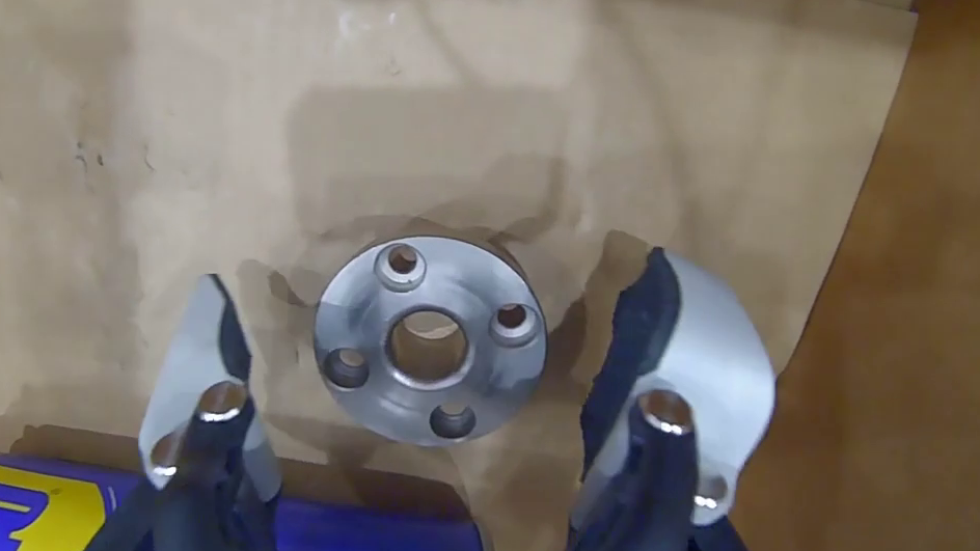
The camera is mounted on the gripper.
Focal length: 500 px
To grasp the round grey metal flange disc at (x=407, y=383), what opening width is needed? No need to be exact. 2 in
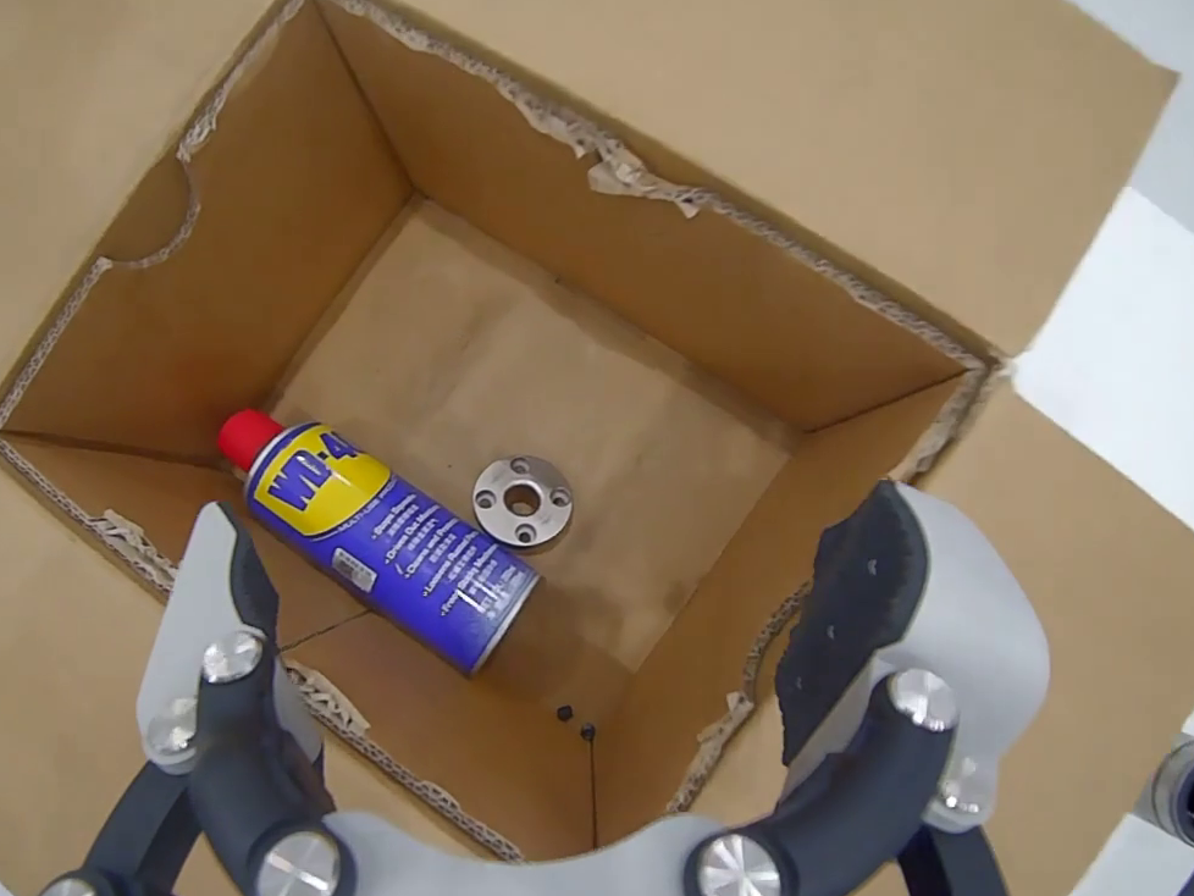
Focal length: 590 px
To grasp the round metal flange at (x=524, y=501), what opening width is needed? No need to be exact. 2 in
